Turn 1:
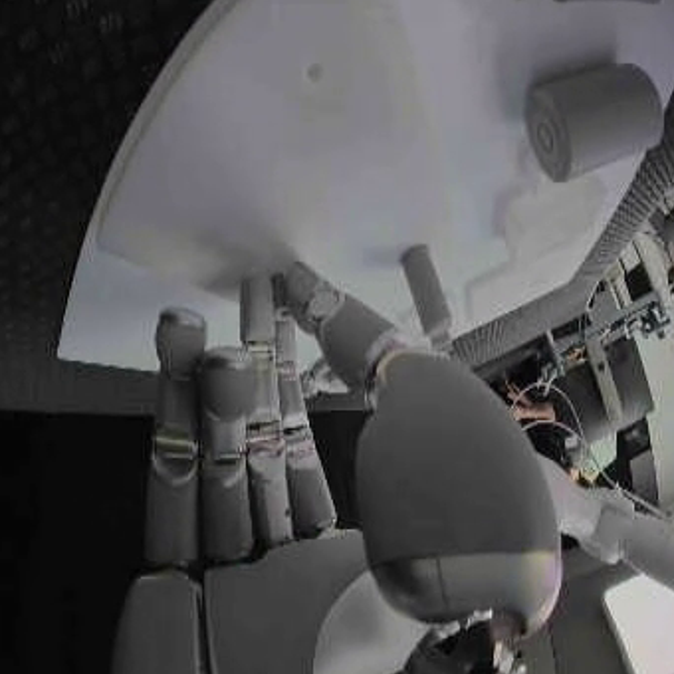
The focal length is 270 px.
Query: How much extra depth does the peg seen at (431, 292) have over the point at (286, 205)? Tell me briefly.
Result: That's about 26 mm.
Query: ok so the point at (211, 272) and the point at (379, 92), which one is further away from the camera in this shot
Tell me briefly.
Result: Probably the point at (211, 272).
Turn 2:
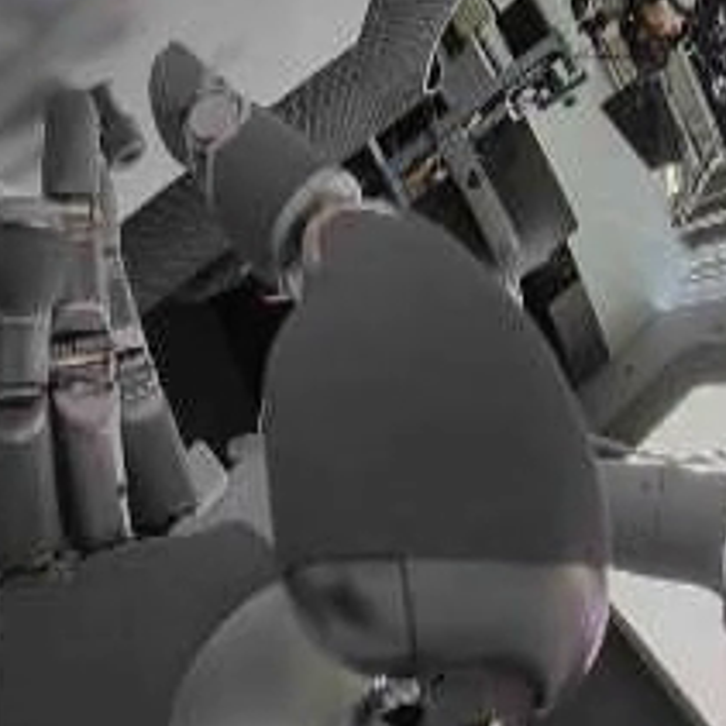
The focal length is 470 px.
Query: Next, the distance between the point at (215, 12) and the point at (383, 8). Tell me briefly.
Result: That's roughly 152 mm.
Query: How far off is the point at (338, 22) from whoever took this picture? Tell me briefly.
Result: 202 mm, roughly.
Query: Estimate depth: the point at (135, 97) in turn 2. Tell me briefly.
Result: Estimated at 128 mm.
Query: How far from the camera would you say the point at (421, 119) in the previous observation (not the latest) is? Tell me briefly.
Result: I'd say 87 mm.
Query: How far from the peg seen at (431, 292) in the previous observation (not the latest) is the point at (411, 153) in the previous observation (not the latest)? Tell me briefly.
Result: About 54 mm apart.
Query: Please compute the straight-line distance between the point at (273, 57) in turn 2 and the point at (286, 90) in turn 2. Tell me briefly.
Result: Estimated: 54 mm.
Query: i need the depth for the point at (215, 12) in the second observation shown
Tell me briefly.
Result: About 120 mm from the camera.
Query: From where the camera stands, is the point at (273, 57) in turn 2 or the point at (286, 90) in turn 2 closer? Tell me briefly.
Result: The point at (273, 57) in turn 2, I think.
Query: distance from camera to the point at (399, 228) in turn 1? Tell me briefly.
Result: It's roughly 137 mm from the lens.
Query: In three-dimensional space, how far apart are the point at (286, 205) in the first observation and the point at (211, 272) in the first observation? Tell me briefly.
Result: Around 42 mm.
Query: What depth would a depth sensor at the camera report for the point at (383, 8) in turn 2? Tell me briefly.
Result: It's 237 mm away.
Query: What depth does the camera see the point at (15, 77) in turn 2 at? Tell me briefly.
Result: Roughly 79 mm from the viewpoint.
